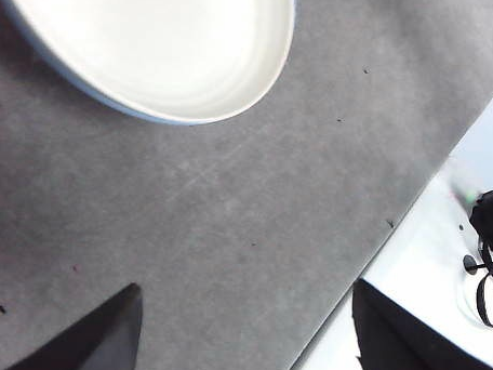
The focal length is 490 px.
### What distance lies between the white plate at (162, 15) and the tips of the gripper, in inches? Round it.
11 inches

